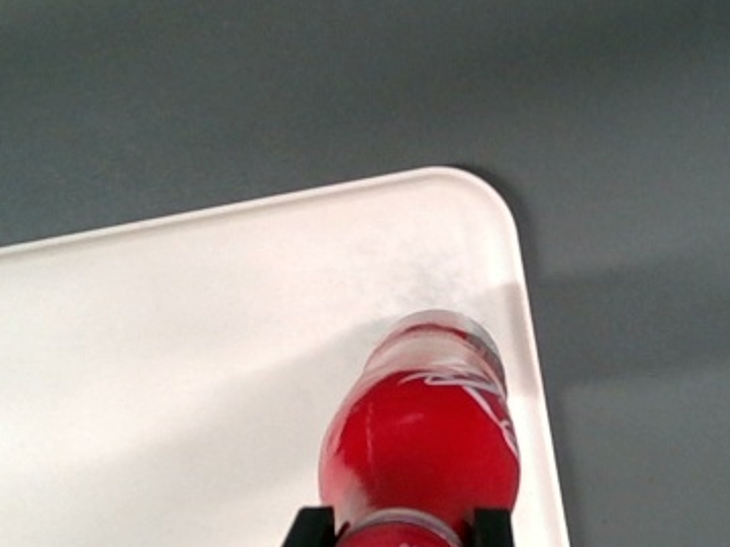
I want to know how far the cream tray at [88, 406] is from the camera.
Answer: 15.1 in.
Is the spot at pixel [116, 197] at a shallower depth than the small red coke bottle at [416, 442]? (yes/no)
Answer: No.
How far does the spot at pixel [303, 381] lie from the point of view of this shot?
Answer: 14.5 in.
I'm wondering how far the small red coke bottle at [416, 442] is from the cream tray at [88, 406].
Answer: 10.1 in.
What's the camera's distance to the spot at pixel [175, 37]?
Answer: 13.6 in.
